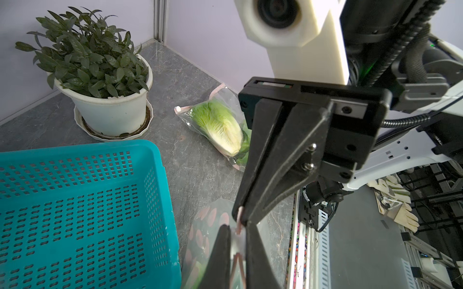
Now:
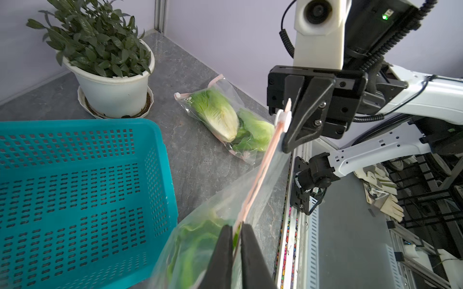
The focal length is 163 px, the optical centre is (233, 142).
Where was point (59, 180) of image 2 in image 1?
[53, 208]
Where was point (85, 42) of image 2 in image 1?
[77, 62]
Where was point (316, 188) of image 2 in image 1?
[325, 202]
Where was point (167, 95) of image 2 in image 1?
[167, 108]
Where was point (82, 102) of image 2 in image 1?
[79, 121]
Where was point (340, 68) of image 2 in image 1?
moved
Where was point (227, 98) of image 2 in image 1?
[229, 109]
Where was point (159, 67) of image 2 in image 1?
[159, 78]
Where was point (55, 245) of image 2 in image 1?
[49, 281]
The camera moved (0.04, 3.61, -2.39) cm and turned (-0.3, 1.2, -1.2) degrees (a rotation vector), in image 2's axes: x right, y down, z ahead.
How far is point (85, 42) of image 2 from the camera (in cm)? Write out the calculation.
Same point in image 1: (77, 62)
Lens distortion: small, but non-square pixels can throw off triangulation
Depth by eye ~ 29.6 cm
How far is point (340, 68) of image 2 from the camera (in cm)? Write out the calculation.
Same point in image 1: it moved, so can't triangulate
Depth by eye ~ 16.0 cm
